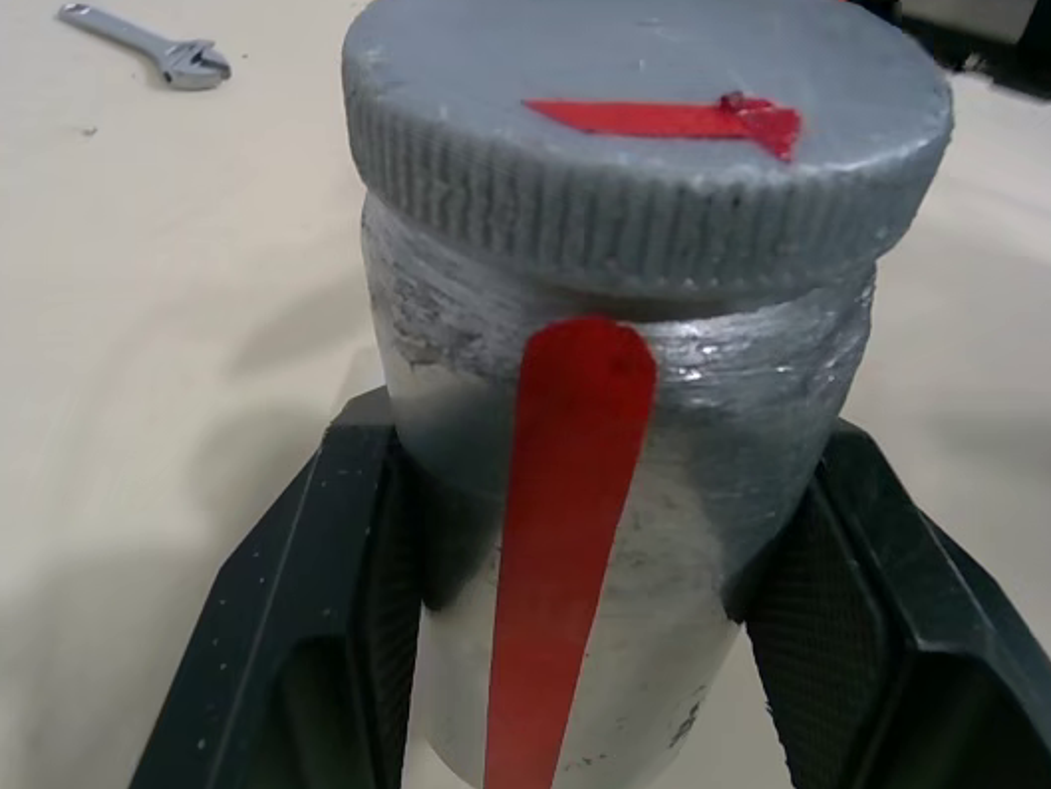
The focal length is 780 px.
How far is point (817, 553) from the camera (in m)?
0.068
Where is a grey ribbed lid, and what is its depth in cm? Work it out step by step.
Pixel: (473, 42)
Endpoints: (345, 108), (949, 134)
Size in pixels = sqrt((949 - 345)^2 + (134 - 108)^2) = 605 px
Real size ≈ 4.6 cm
Depth = focal length * real size / size in pixels = 780 * 4.6 / 605 = 5.9 cm
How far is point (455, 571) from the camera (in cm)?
7.3
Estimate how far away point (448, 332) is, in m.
0.060
